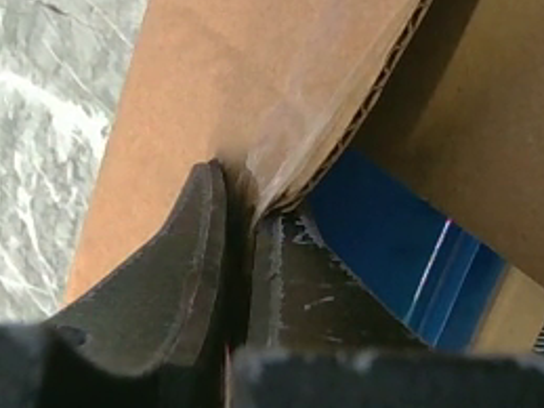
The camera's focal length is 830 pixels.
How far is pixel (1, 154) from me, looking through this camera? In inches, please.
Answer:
14.1
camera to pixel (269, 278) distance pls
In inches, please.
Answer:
3.7
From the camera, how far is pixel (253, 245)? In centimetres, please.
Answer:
10.9
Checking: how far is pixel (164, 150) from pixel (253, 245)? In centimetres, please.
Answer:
5.4
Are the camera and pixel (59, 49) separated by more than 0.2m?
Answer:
Yep
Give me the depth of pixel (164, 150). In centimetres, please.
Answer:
15.8
